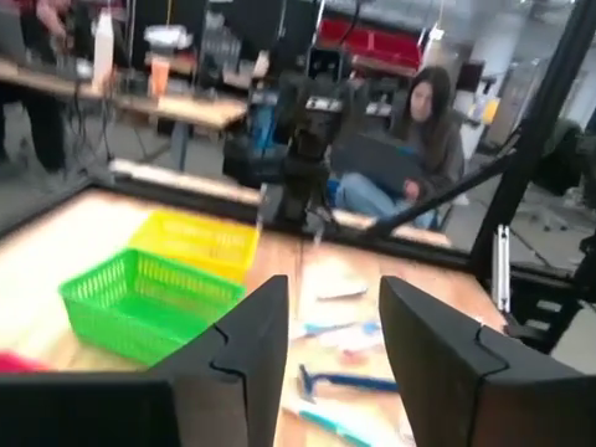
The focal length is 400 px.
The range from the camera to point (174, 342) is 35 cm.
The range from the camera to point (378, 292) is 61 cm.
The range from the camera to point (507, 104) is 396 cm.
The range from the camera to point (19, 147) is 301 cm.
